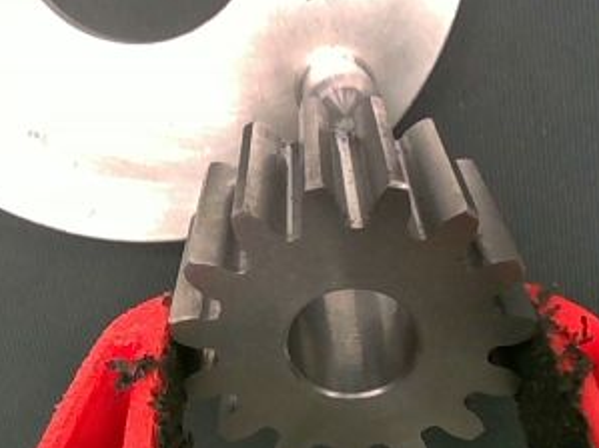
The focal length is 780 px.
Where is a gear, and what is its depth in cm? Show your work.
Location: (343, 347)
Edges: (202, 360), (497, 213)
Size in pixels = √((497 − 202)² + (360 − 213)²) = 330 px
Actual size ≈ 3.8 cm
Distance from the camera = focal length × actual size / size in pixels = 780 × 3.8 / 330 = 9.0 cm
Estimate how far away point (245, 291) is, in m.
0.083
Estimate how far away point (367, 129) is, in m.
0.093
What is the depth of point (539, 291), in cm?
8.9
